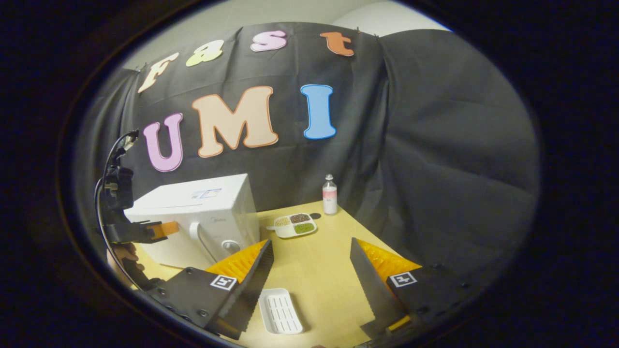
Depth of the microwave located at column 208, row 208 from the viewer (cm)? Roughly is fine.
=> 27 centimeters.
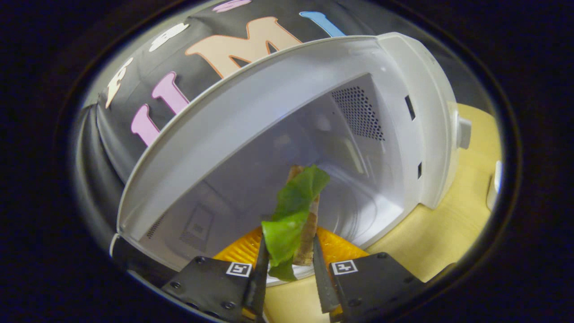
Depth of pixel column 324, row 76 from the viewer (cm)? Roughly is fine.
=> 6 centimeters.
